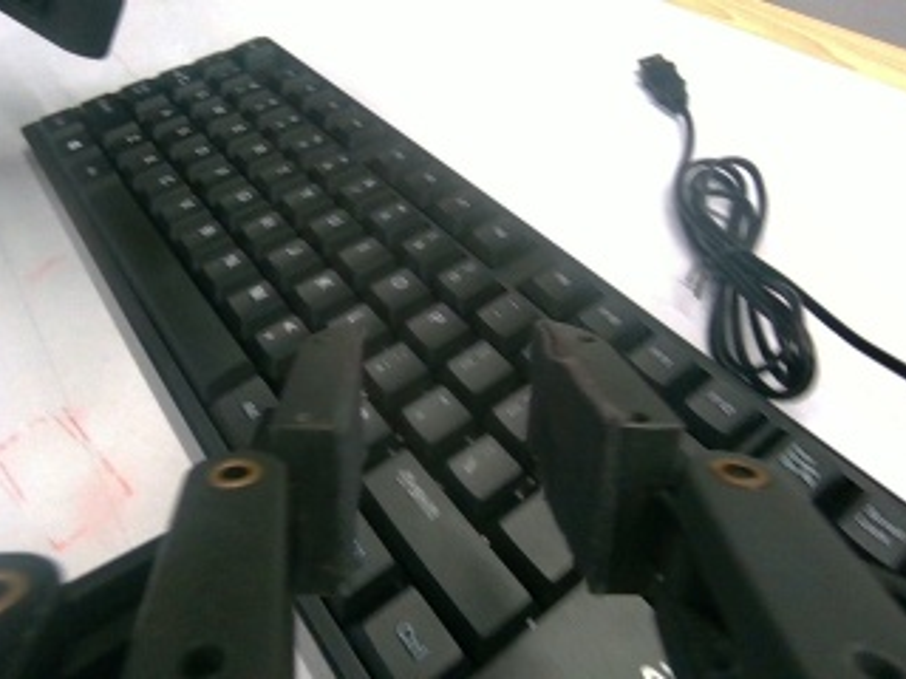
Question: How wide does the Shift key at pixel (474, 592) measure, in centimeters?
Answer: About 1.7cm.

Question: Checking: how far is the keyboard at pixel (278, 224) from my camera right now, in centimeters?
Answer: It's roughly 21.3cm from the lens.

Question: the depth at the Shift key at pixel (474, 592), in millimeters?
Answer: Approximately 132mm.

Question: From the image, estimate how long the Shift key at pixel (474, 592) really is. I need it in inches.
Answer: About 1.8in.

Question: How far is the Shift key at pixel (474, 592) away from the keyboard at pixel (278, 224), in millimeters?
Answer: Roughly 137mm in a straight line.

